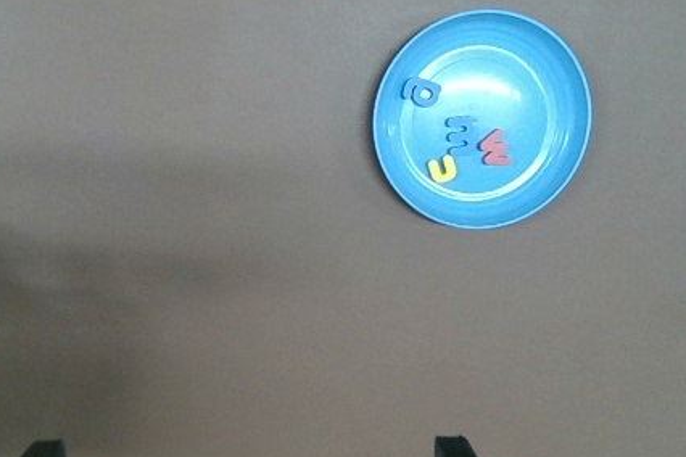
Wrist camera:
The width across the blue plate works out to 7.6 inches.
